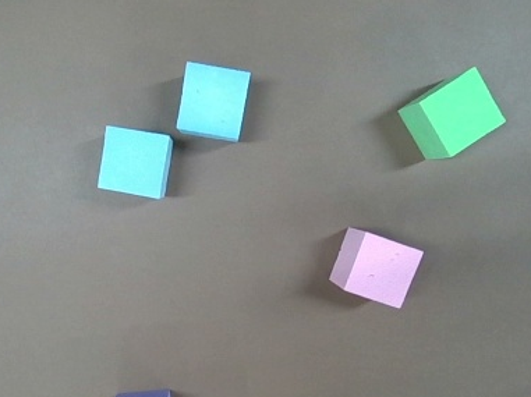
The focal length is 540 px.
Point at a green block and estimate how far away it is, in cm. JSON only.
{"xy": [457, 112], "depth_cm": 49.6}
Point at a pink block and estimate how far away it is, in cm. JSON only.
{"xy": [376, 268], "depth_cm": 51.8}
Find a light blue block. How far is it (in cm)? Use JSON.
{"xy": [215, 91], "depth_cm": 49.7}
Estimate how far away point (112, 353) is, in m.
0.599
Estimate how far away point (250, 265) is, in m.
0.583
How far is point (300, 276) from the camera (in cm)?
58.4
